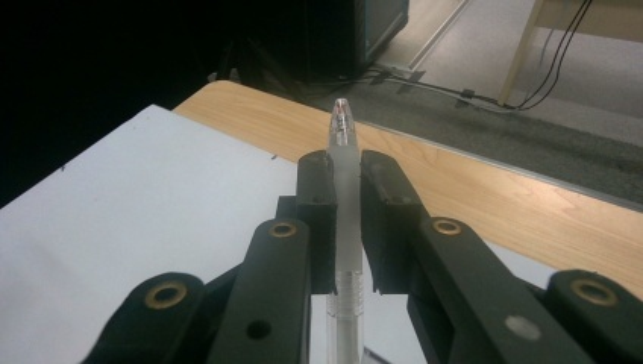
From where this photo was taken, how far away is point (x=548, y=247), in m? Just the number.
0.265
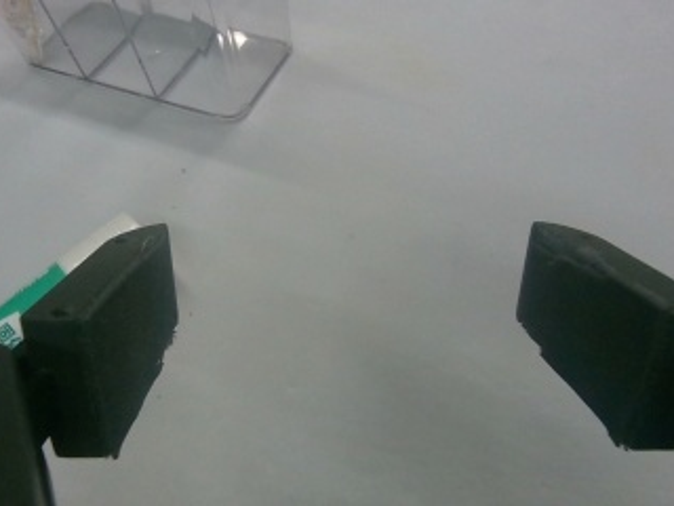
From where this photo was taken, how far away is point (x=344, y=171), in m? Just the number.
0.184
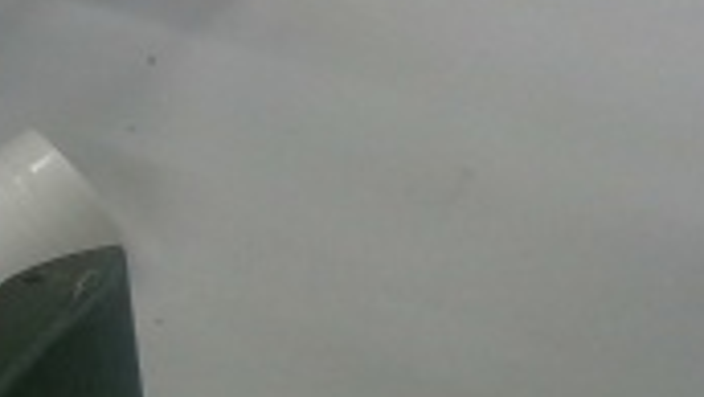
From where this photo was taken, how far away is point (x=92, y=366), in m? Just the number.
0.087
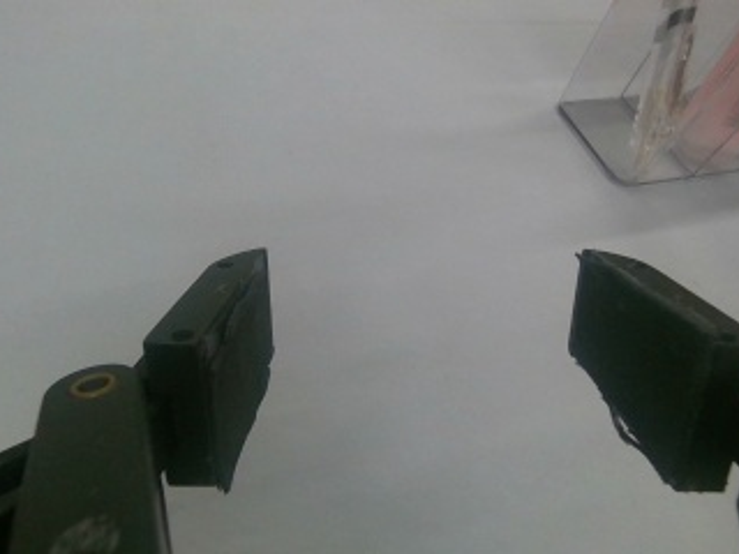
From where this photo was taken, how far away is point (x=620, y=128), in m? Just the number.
0.241
